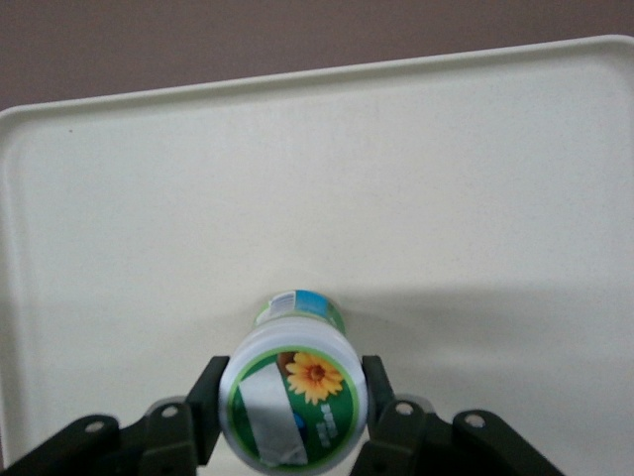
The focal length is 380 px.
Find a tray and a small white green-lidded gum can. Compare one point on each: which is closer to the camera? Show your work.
Tray: pixel (448, 193), depth ≈ 21.0 cm
Small white green-lidded gum can: pixel (293, 392), depth ≈ 12.8 cm
Compare the depths: 12.8 < 21.0
Closer: small white green-lidded gum can
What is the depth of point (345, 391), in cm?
12.9
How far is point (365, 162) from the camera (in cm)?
21.4
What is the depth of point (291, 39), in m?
0.216
